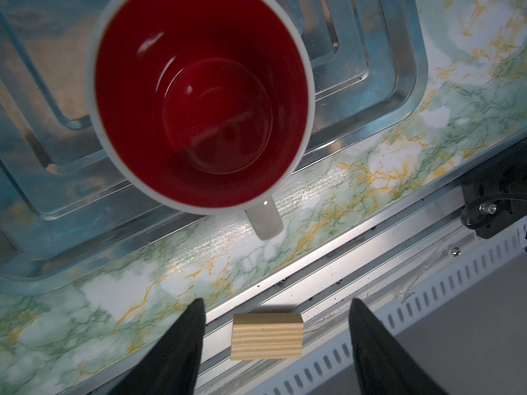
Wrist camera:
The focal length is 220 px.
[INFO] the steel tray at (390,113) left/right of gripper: Right
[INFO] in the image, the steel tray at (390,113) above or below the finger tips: Above
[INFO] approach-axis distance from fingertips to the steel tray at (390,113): 12.3cm
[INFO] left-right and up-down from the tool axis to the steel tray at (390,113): 9.5cm right; 5.4cm up
